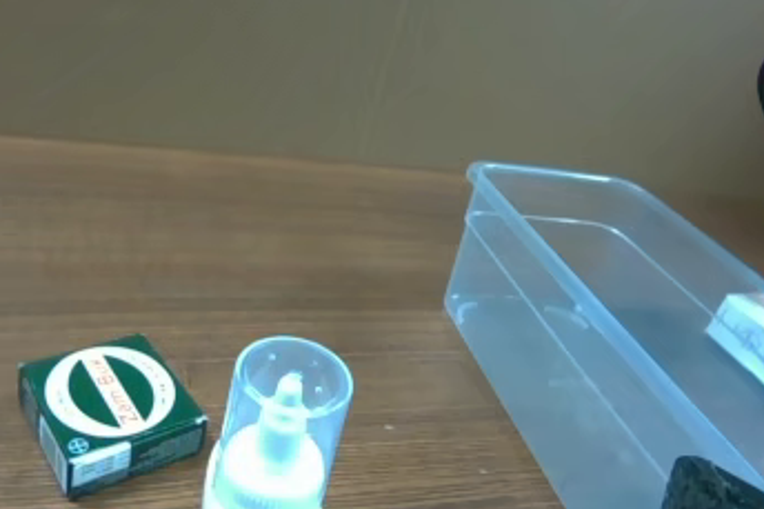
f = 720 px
fingertip approach distance the bottle ... 2.8 inches
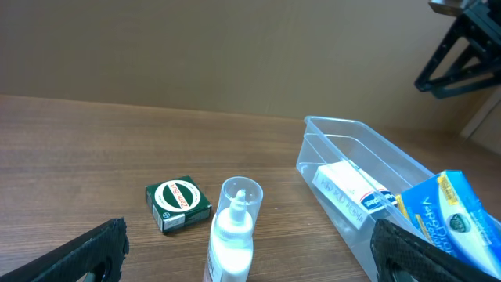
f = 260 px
fingertip approach distance the bottle ... 2.2 inches
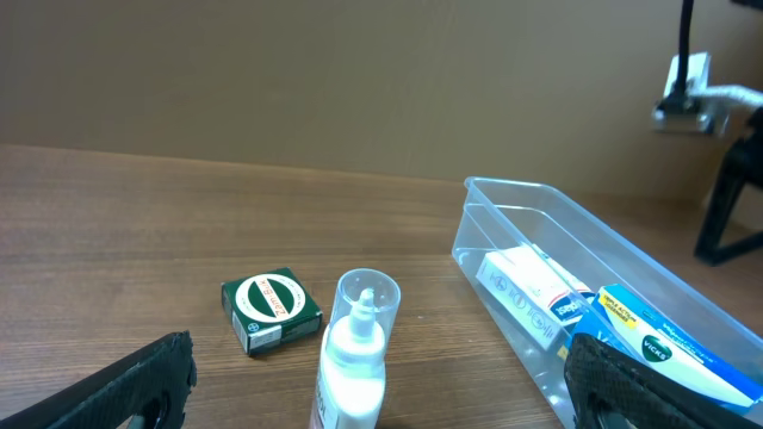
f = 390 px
fingertip approach distance the bottle ... 2.8 inches
